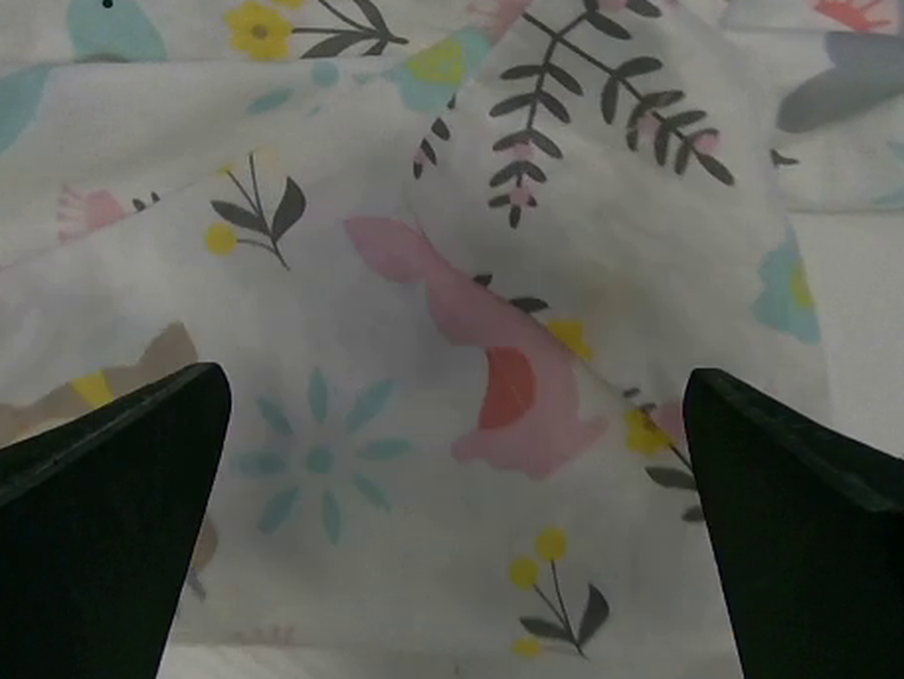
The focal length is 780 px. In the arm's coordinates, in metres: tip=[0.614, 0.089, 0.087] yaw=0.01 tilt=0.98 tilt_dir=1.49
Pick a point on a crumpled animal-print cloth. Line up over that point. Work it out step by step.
Crumpled animal-print cloth: pixel (355, 165)
Going straight down, the gripper lands at: (438, 380)
Gap right in the picture ≈ -0.022 m
Gap up in the picture ≈ 0.056 m
Picture right, in the arm's axes = (cos(yaw), sin(yaw)) = (cos(0.01), sin(0.01)) = (1.000, 0.010)
Picture up, in the arm's axes = (-sin(yaw), cos(yaw)) = (-0.010, 1.000)
Move = gap right · picture right + gap up · picture up = -0.022 · (1.000, 0.010) + 0.056 · (-0.010, 1.000) = (-0.023, 0.056) m
Goal = tip + move = (0.614, 0.089) + (-0.023, 0.056) = (0.591, 0.145) m
Length of the move = √((-0.023)² + 0.056²) = 0.061 m
Lined up before moving (within 0.02 m)? 0.061 ≥ 0.02, so no
